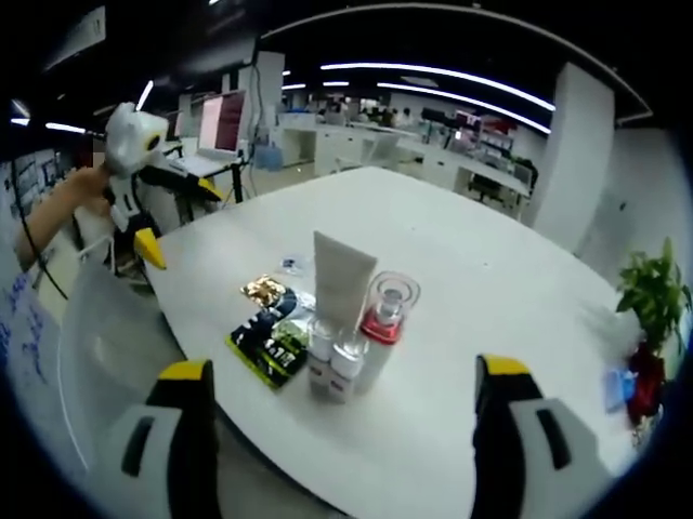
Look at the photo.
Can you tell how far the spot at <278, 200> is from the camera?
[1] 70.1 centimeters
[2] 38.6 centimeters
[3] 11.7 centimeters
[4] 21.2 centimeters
[1]

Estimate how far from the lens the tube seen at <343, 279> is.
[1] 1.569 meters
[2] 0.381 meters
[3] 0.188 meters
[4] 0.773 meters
[3]

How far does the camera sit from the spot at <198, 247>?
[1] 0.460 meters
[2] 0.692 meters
[1]

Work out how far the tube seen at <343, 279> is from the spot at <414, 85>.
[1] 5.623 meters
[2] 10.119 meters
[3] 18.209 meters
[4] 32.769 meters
[1]

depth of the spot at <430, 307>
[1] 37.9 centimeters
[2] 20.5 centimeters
[1]

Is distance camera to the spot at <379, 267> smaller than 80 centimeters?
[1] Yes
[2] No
[1]

